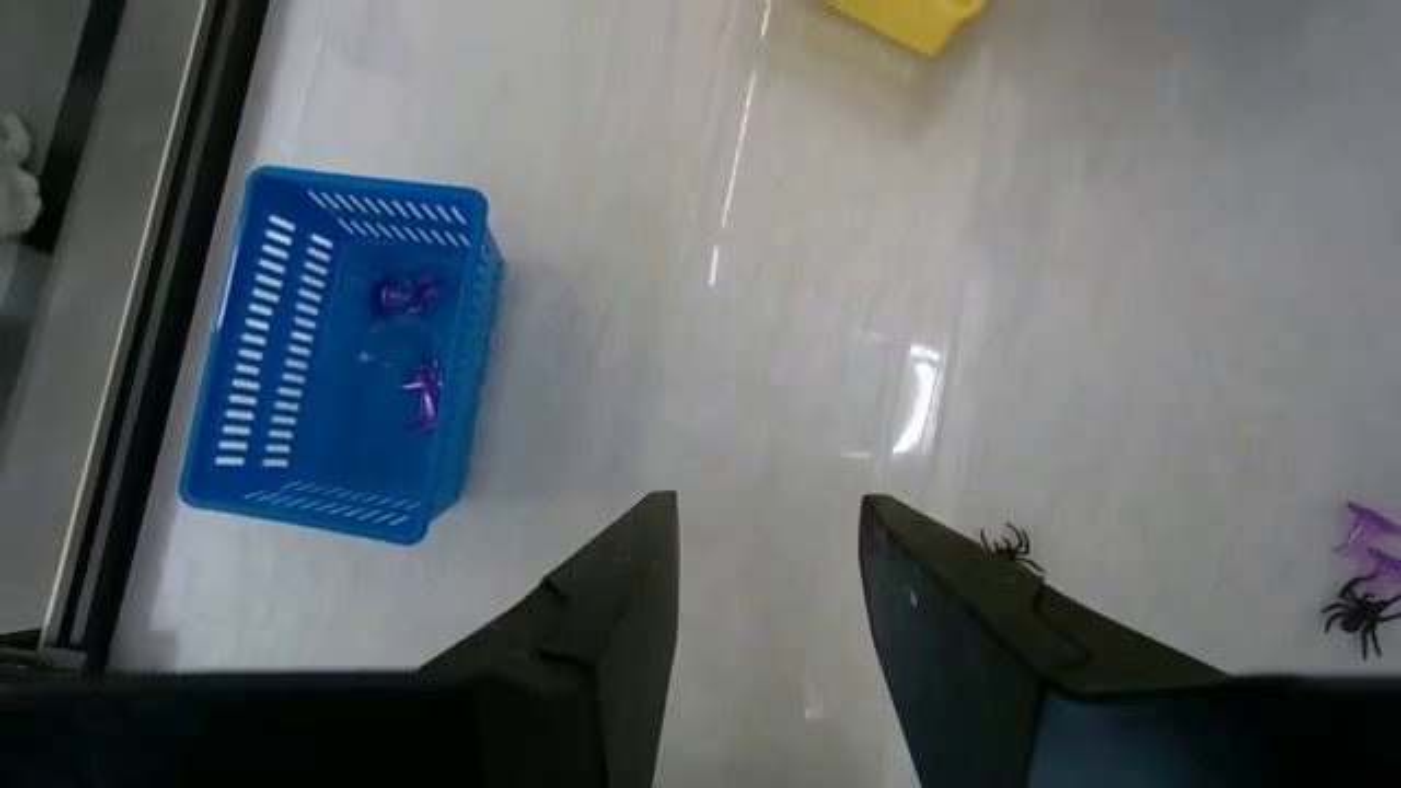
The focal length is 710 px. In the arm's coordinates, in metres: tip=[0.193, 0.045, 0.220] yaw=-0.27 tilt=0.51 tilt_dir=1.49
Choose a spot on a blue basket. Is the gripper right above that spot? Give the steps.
Blue basket: at (309, 456)
Going straight down, the gripper lands at: (780, 512)
Gap right in the picture ≈ -0.232 m
Gap up in the picture ≈ 0.027 m
Picture right, in the arm's axes = (cos(yaw), sin(yaw)) = (cos(-0.27), sin(-0.27)) = (0.964, -0.267)
Picture up, in the arm's axes = (-sin(yaw), cos(yaw)) = (0.267, 0.964)
Move = gap right · picture right + gap up · picture up = -0.232 · (0.964, -0.267) + 0.027 · (0.267, 0.964) = (-0.216, 0.088) m
Goal = tip + move = (0.193, 0.045) + (-0.216, 0.088) = (-0.023, 0.133) m
Distance to move = √((-0.216)² + 0.088²) = 0.233 m
Lined up (within 0.02 m)? 0.233 ≥ 0.02, so no
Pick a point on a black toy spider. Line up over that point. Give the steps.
Black toy spider: at (1360, 609)
Going straight down, the gripper lands at: (780, 512)
Gap right in the picture ≈ 0.249 m
Gap up in the picture ≈ -0.042 m
Picture right, in the arm's axes = (cos(yaw), sin(yaw)) = (cos(-0.27), sin(-0.27)) = (0.964, -0.267)
Picture up, in the arm's axes = (-sin(yaw), cos(yaw)) = (0.267, 0.964)
Move = gap right · picture right + gap up · picture up = 0.249 · (0.964, -0.267) + (-0.042) · (0.267, 0.964) = (0.229, -0.107) m
Goal = tip + move = (0.193, 0.045) + (0.229, -0.107) = (0.422, -0.062) m
Distance to move = √(0.229² + (-0.107)²) = 0.253 m
Lined up before moving (within 0.02 m)? 0.253 ≥ 0.02, so no
